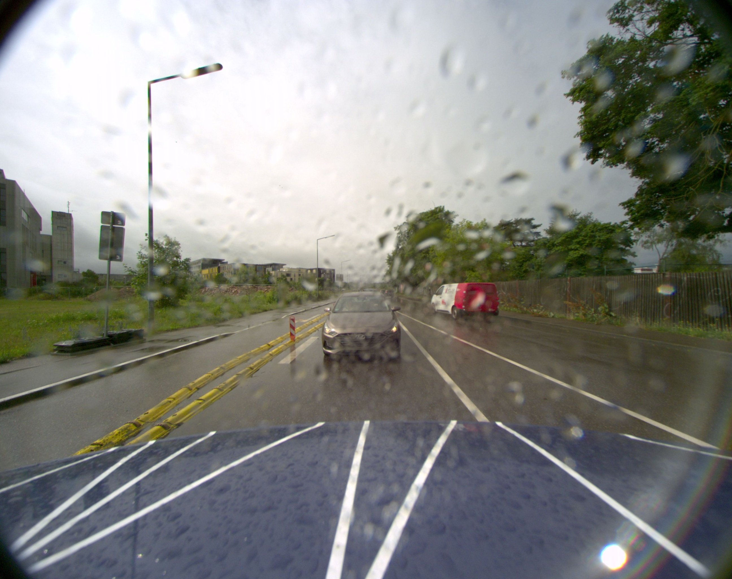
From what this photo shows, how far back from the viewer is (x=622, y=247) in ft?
177

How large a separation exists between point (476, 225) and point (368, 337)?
22.8 metres

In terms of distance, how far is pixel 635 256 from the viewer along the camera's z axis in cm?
5243

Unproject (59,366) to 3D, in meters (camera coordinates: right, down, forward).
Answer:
(-6.58, 1.58, 5.49)

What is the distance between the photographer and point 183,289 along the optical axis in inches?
706

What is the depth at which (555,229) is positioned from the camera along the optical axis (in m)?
63.1

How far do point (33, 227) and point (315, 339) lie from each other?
99254 mm

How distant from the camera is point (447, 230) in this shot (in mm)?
27588

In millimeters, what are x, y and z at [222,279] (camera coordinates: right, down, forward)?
(-43311, -3758, 76774)

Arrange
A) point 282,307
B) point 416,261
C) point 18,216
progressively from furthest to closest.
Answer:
1. point 18,216
2. point 416,261
3. point 282,307

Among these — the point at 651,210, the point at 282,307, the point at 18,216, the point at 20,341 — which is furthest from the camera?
the point at 18,216

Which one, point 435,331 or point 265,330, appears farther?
point 265,330

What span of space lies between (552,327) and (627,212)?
10.1 meters

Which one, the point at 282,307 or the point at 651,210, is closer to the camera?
the point at 651,210

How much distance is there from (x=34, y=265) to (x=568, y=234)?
127 meters

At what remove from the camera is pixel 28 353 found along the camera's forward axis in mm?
5770

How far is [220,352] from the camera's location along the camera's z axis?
23.2 ft

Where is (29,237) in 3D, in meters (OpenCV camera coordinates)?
(-77.67, -12.67, 59.02)

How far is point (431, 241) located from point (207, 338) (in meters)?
27.2

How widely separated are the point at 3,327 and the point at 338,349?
15.9m

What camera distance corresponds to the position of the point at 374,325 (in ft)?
18.7

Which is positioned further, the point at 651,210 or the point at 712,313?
the point at 651,210

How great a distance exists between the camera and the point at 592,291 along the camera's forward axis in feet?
36.4
